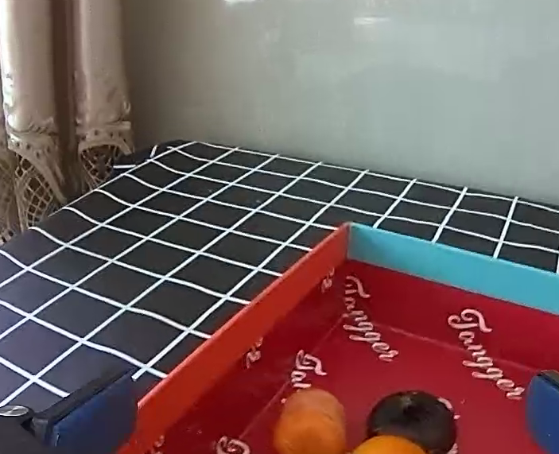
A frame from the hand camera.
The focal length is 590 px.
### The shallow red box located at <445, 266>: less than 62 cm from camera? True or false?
True

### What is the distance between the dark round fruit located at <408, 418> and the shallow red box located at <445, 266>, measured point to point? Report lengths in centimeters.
Close to 9.0 cm.

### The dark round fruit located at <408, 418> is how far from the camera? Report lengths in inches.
That's 8.7 in.

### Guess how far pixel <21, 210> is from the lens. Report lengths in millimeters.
Close to 581 mm.

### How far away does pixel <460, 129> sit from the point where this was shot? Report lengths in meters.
It's 0.507 m away.

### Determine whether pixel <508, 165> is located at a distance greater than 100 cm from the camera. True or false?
False

